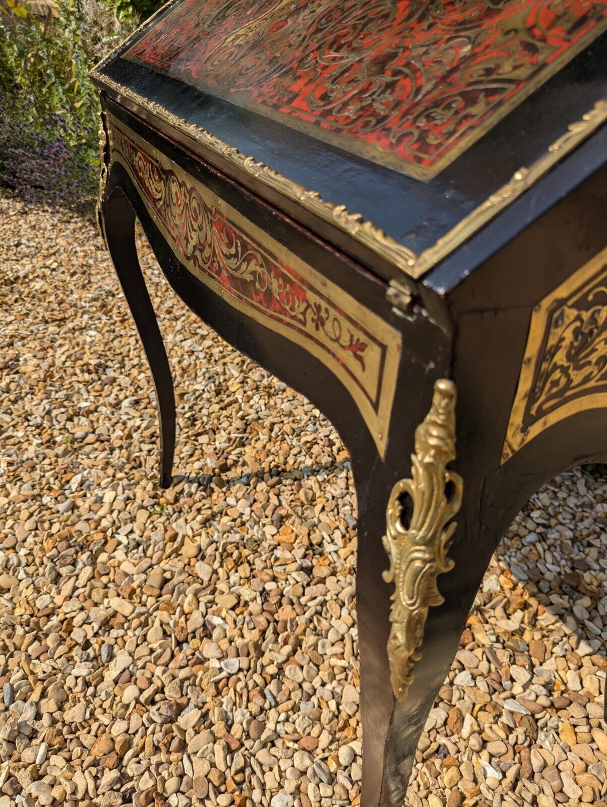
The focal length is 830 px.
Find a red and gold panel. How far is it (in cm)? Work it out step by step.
Location: (265, 278)
Opposite edges: (108, 125), (391, 391)
Apparent size = √((391 - 108)² + (391 - 125)²) = 388 px
Actual size ≈ 48.8 cm
Depth = focal length · actual size / apparent size = 830 · 48.8 / 388 = 104.4 cm
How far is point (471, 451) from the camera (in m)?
0.777
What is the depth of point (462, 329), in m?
0.697
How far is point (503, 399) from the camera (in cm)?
77.7
